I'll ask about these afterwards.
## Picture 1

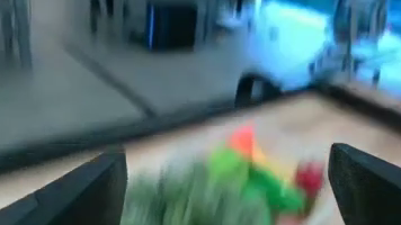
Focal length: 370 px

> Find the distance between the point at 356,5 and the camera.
10.8 ft
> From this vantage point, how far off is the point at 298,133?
2.1 ft
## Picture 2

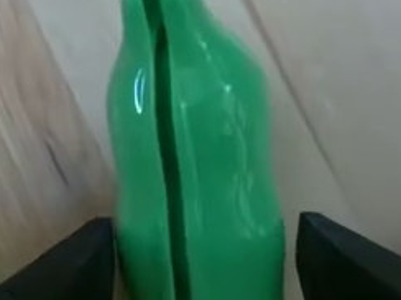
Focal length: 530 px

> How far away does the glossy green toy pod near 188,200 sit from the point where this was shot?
0.3 ft
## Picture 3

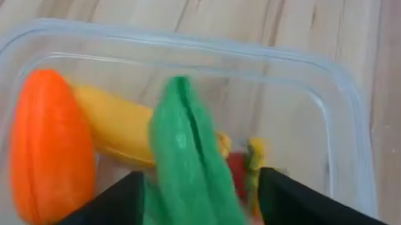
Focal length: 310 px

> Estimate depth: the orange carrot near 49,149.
0.4 ft
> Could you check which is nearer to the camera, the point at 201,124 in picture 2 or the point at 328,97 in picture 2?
The point at 201,124 in picture 2
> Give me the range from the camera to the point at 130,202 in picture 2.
0.3 ft
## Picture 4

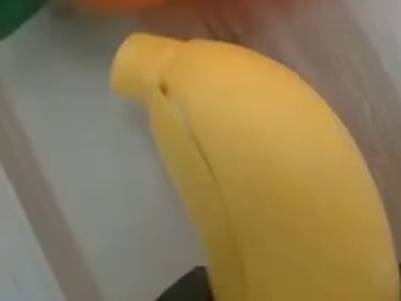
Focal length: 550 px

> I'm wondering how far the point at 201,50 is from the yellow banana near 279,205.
0.1 ft
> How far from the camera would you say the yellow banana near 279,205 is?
0.3 ft
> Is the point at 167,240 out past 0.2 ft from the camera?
Yes
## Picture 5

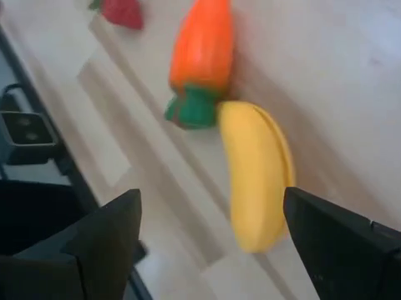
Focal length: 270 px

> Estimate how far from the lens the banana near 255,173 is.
0.5 ft
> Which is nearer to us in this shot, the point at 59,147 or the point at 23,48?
The point at 59,147
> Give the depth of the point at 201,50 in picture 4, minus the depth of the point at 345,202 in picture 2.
-0.1 ft
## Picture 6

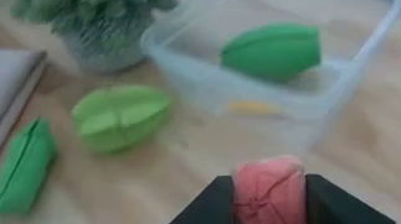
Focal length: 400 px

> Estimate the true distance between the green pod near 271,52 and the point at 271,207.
0.9 ft
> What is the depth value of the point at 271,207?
0.3 ft
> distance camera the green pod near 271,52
1.1 ft
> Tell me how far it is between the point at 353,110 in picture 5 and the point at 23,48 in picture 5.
1.1 ft
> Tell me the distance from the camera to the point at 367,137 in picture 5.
0.5 ft
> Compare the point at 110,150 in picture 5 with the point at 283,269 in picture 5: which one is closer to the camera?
The point at 283,269 in picture 5
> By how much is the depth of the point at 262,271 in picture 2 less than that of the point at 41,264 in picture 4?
0.1 ft
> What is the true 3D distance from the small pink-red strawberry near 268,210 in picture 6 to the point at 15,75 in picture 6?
1.2 ft
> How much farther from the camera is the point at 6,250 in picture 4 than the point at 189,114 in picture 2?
0.1 ft
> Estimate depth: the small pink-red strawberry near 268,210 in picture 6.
0.3 ft
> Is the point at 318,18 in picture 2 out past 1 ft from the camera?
No
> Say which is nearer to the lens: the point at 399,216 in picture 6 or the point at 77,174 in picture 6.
The point at 399,216 in picture 6
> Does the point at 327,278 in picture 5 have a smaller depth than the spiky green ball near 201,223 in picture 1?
Yes
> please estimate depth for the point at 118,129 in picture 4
0.4 ft
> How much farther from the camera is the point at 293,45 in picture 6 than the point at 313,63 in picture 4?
0.7 ft
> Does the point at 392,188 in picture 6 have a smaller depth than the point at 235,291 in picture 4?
No
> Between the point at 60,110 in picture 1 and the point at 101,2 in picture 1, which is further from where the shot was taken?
The point at 101,2 in picture 1
